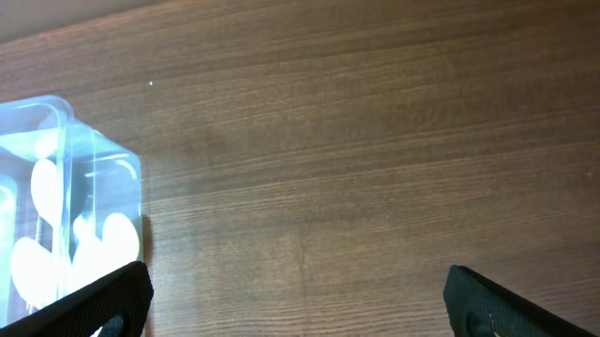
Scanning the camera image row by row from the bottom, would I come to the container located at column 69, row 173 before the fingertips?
No.

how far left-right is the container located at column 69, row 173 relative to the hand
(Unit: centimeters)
16 centimeters to the left.

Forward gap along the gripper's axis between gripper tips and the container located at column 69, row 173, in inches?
4 inches.

